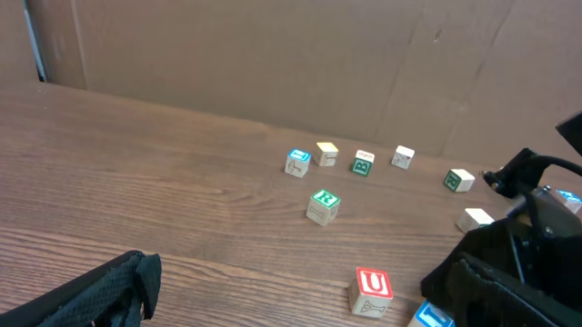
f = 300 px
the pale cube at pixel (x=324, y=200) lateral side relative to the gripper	Right.
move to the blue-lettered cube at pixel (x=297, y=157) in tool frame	Right: 0.4 inches; down: 4.6 inches; forward: 13.3 inches.
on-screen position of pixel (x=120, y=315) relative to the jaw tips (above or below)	Below.
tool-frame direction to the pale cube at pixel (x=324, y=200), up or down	Down.
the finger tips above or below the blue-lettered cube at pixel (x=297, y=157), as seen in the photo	Below.
